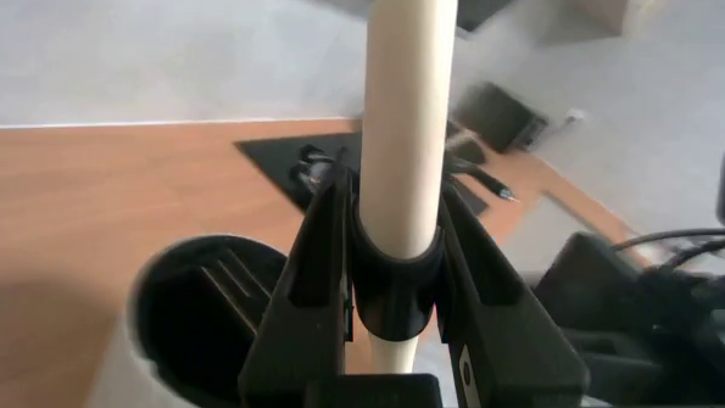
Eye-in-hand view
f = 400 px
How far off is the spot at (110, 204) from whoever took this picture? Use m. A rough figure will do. 0.49 meters
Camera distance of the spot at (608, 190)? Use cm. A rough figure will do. 156 centimeters
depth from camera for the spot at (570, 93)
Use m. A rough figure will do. 1.65 meters
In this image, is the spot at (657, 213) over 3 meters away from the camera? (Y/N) N
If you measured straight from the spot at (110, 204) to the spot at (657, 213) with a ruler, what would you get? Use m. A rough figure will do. 1.71 meters
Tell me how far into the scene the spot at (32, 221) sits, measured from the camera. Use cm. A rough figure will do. 41 centimeters
